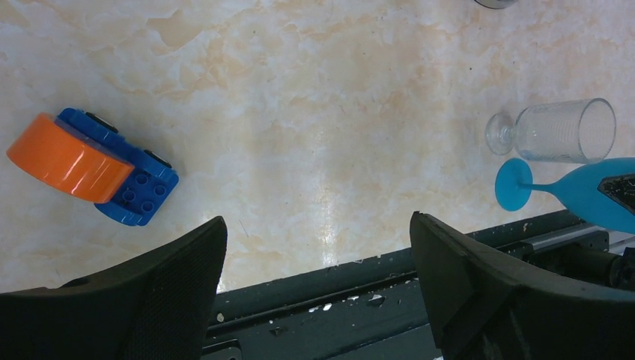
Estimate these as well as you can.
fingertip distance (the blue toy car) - 19 centimeters.
